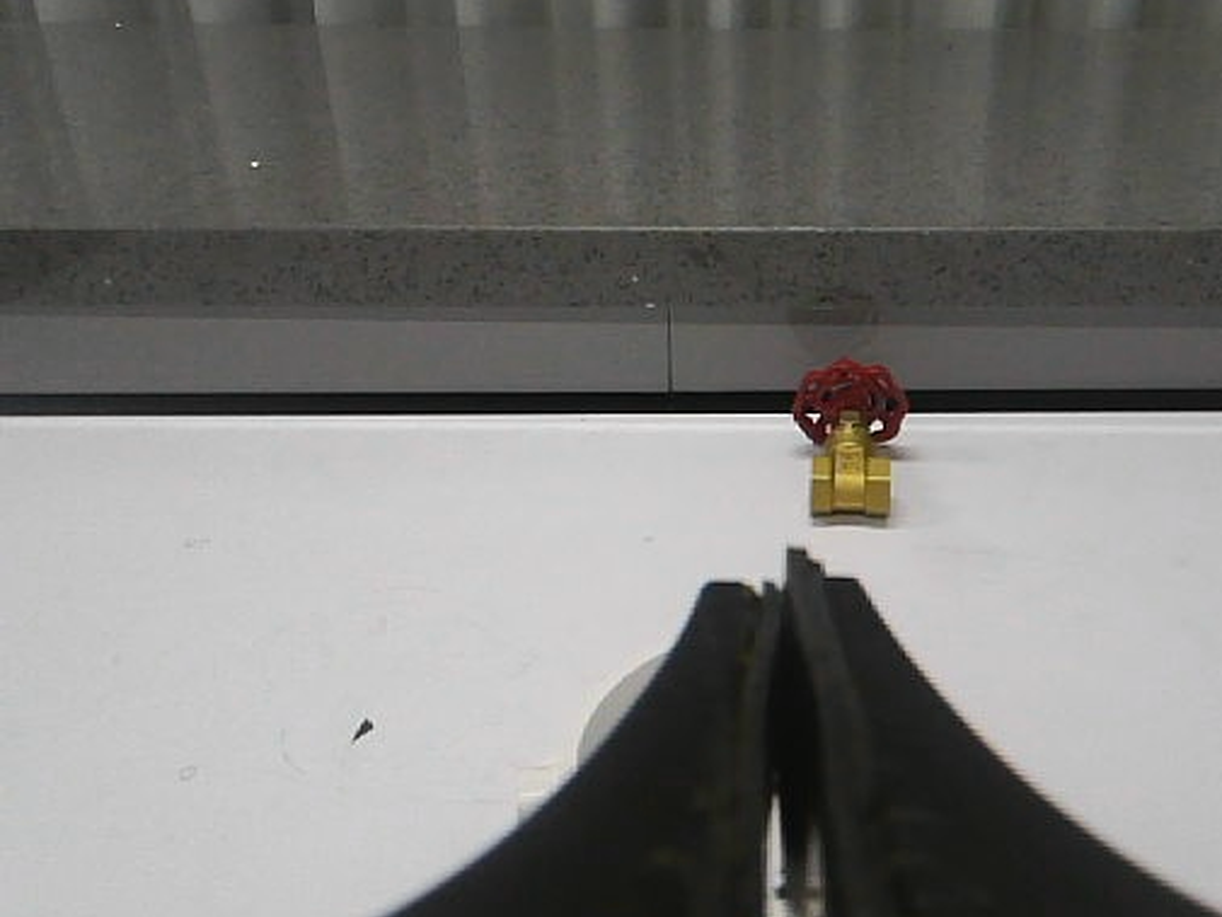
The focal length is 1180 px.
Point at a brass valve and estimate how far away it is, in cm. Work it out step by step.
Pixel: (852, 473)
Endpoints: (814, 464), (889, 464)
Size in pixels = 889 − 814 = 75 px
Physical size ≈ 3.2 cm
Distance from the camera = focal length × physical size ÷ size in pixels = 1180 × 3.2 ÷ 75 = 50.3 cm
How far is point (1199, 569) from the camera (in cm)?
46.6
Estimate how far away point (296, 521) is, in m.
0.50
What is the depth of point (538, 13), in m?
1.07
